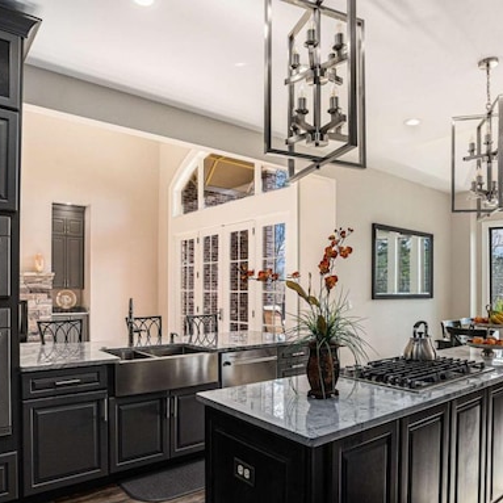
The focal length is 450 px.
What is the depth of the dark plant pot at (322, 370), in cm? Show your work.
Endpoints: (325, 343), (319, 399)
Actual span ≈ 24.6 cm
Apparent span = √((325 − 319)² + (399 − 343)²) = 56 px
Depth = focal length × actual span / apparent span = 450 × 24.6 / 56 = 197.7 cm
